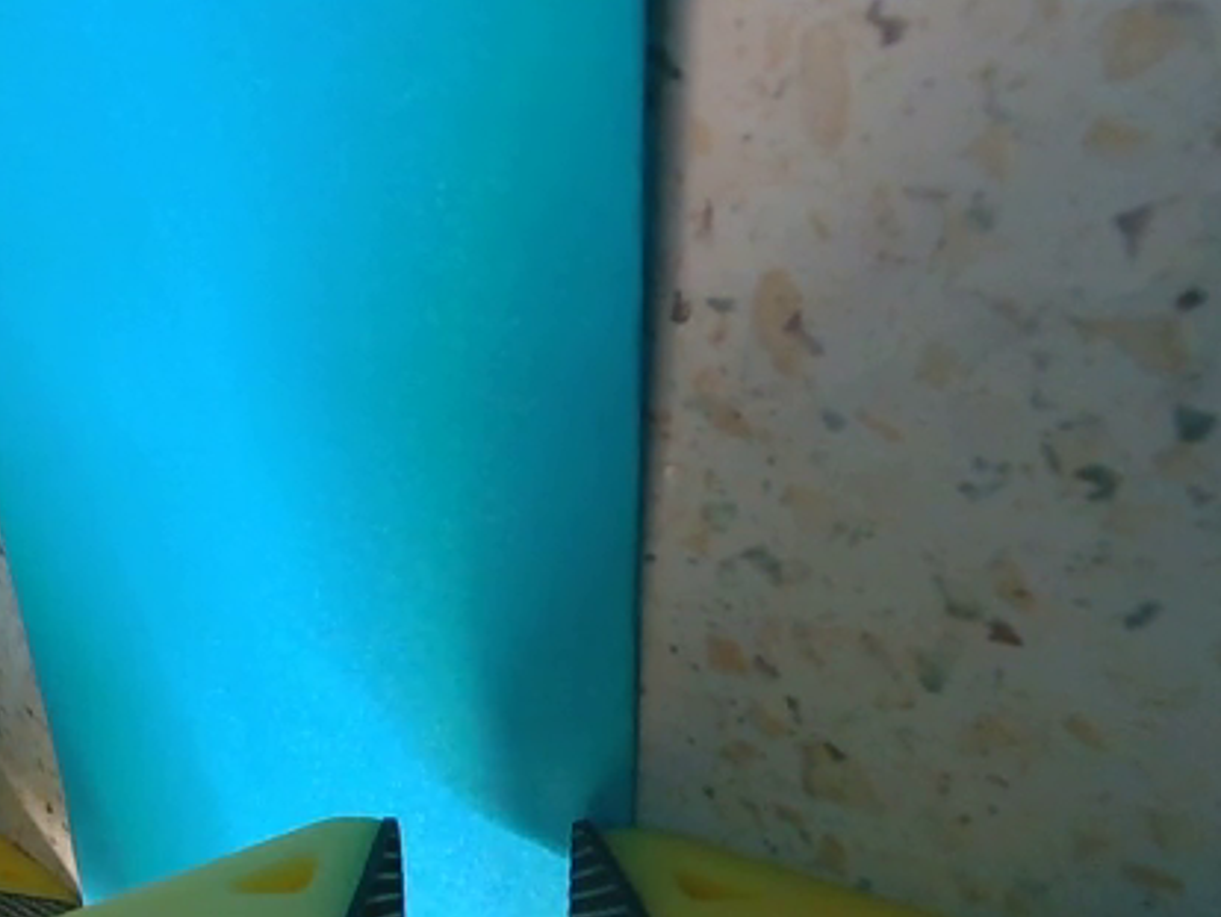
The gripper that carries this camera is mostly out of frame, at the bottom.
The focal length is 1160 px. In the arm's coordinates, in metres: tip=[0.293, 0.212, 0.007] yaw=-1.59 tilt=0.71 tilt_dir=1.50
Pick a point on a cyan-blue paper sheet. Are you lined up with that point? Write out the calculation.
Cyan-blue paper sheet: pixel (246, 22)
Spot straight below the gripper: (535, 842)
Gap right in the image ≈ -0.027 m
Gap up in the image ≈ 0.063 m
Image right, in the arm's axes = (cos(yaw), sin(yaw)) = (cos(-1.59), sin(-1.59)) = (-0.019, -1.000)
Image up, in the arm's axes = (-sin(yaw), cos(yaw)) = (1.000, -0.019)
Move = gap right × image right + gap up × image up = -0.027 × (-0.019, -1.000) + 0.063 × (1.000, -0.019) = (0.064, 0.026) m
New position = tip + move = (0.293, 0.212) + (0.064, 0.026) = (0.357, 0.238) m
Distance to move = √(0.064² + 0.026²) = 0.069 m
Lined up (within 0.02 m)? 0.069 ≥ 0.02, so no
